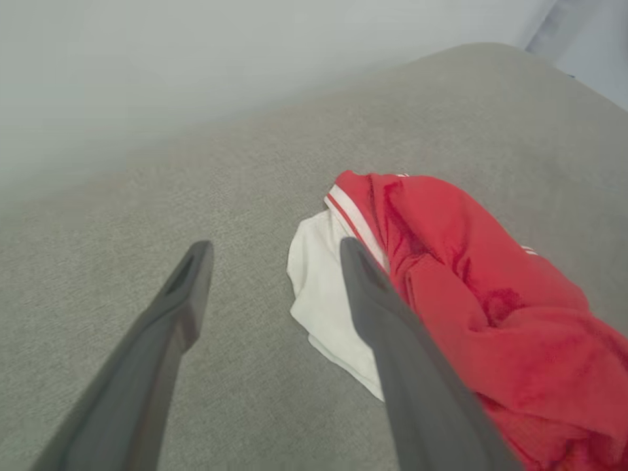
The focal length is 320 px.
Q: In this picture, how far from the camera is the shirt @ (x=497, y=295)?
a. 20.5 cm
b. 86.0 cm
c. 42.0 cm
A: a. 20.5 cm
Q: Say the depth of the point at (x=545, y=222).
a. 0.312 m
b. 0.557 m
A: a. 0.312 m
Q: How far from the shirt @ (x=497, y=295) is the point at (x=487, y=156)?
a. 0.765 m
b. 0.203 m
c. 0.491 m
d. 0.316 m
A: b. 0.203 m
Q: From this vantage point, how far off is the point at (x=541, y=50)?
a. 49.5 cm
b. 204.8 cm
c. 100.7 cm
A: c. 100.7 cm
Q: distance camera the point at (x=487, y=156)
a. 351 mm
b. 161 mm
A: a. 351 mm
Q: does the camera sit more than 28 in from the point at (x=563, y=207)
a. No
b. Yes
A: a. No
